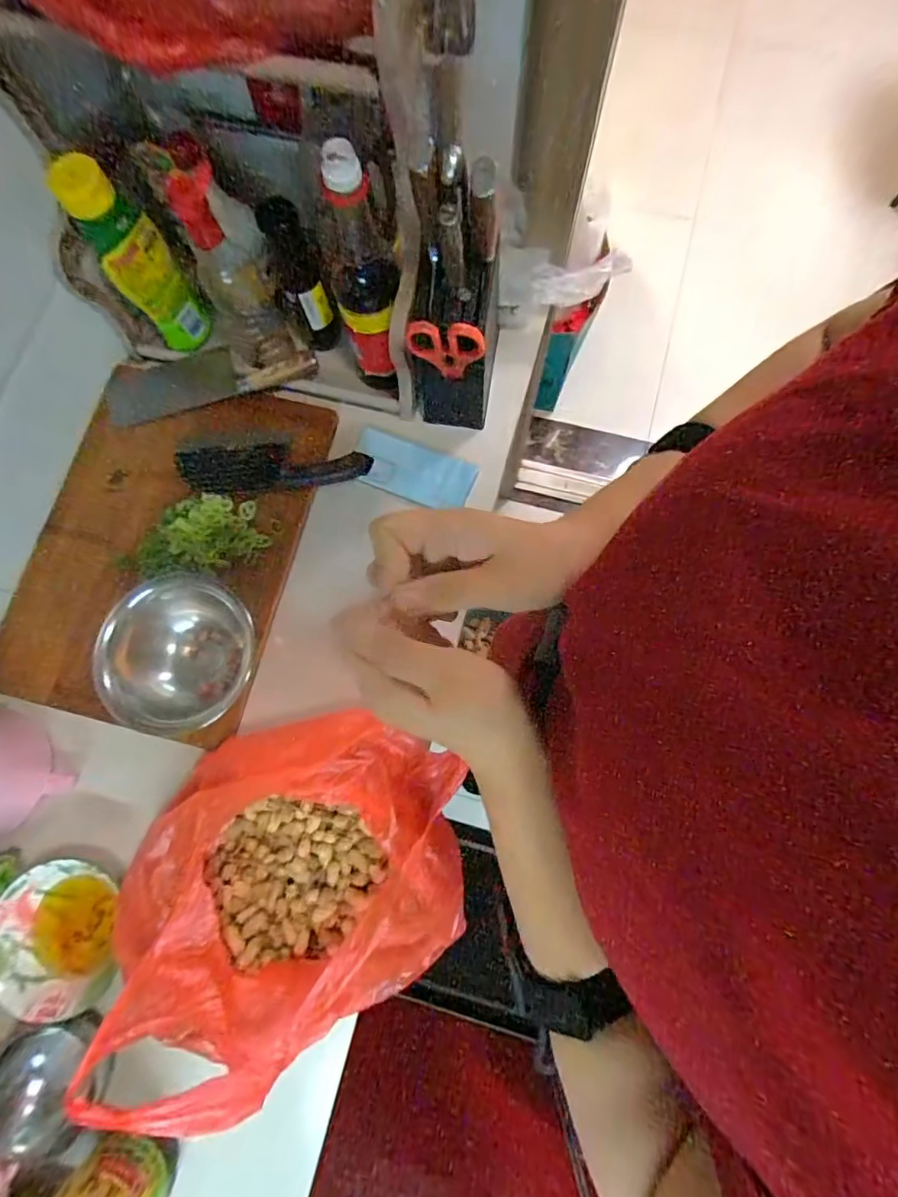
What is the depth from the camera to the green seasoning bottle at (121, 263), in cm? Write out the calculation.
Edge pixels: (66, 152), (194, 352)
Real span parallel to the image plane ≈ 28.6 cm
Span in pixels = √((194 − 66)² + (352 − 152)²) = 237 px
Focal length ≈ 510 px
Depth = focal length × real span / span in pixels = 510 × 28.6 / 237 = 61.5 cm
